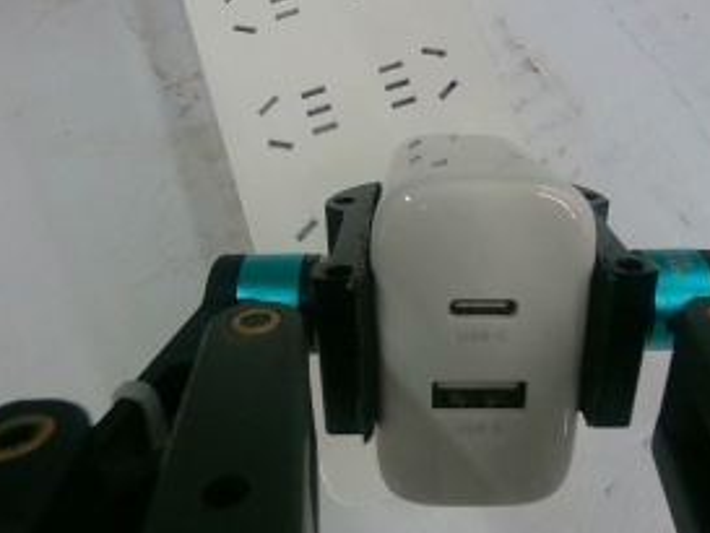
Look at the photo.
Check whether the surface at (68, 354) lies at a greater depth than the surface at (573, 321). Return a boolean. true
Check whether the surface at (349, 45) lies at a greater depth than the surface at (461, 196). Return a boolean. true
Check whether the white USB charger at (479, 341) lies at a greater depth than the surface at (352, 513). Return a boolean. false
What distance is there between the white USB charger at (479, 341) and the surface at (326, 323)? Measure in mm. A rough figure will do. 23
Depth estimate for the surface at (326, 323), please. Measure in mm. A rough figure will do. 84
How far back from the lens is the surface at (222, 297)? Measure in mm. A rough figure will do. 89
